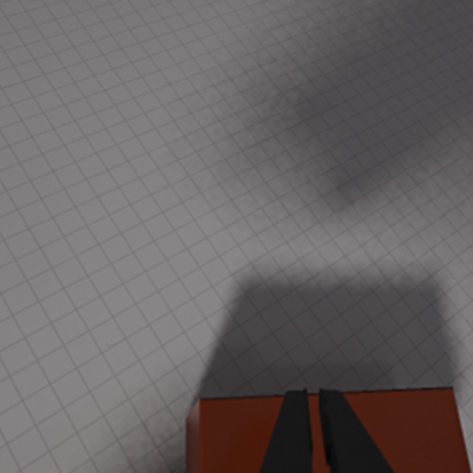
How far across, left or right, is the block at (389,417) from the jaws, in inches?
My estimate is 0.9 inches right.

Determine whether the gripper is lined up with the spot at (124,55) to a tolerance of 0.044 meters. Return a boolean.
False

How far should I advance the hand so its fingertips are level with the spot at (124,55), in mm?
133 millimeters more.

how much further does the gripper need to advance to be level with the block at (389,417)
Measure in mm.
The block at (389,417) is 20 millimeters ahead.

